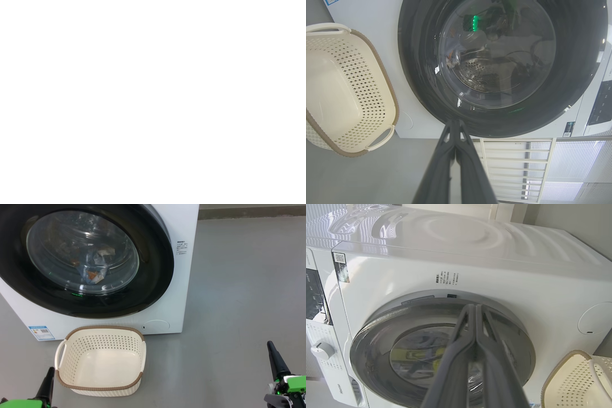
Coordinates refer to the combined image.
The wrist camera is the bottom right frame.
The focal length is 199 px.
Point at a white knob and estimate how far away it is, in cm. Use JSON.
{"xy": [323, 350], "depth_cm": 48.4}
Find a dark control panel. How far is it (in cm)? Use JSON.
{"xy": [306, 293], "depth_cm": 41.0}
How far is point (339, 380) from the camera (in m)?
0.56
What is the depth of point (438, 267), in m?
0.38
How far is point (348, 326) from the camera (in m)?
0.45
